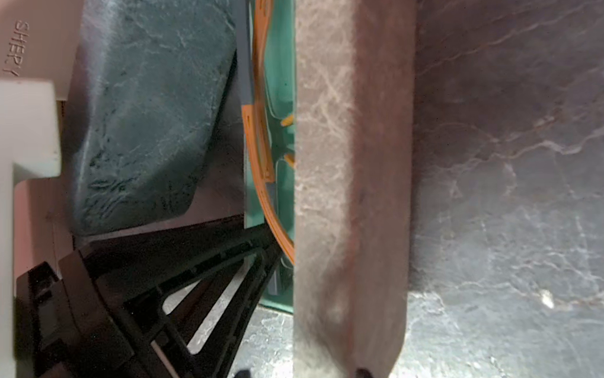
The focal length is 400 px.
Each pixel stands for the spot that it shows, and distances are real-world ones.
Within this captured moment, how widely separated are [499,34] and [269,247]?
127mm

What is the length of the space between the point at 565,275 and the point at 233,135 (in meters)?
0.163

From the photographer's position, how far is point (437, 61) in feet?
0.544

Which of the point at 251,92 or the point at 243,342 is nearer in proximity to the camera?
the point at 251,92

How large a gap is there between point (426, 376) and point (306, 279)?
11.0 cm

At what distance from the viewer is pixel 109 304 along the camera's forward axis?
13.5 centimetres

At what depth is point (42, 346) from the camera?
0.421 feet

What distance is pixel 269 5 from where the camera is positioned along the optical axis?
6.60 inches

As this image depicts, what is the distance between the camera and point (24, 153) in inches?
4.94

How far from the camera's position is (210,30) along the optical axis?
169 millimetres

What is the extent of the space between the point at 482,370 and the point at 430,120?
0.100 m

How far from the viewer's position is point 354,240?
100 millimetres

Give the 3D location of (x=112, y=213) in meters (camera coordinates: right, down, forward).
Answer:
(-0.080, 0.009, 0.169)

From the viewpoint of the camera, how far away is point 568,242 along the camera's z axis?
5.94 inches

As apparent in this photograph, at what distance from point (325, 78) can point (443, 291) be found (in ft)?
0.381

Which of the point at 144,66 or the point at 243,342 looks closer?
the point at 144,66

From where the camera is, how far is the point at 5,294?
12.3 cm

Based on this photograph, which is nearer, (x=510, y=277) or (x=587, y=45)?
(x=587, y=45)

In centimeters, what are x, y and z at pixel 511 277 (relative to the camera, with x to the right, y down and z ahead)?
(8.4, 3.2, 16.1)

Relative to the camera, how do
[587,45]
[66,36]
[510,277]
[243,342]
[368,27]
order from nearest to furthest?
1. [368,27]
2. [587,45]
3. [510,277]
4. [66,36]
5. [243,342]

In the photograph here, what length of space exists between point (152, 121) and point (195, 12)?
0.046 meters

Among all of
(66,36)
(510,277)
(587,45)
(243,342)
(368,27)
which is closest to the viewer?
(368,27)

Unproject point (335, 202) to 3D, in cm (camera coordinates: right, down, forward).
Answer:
(0.8, 0.3, 9.9)
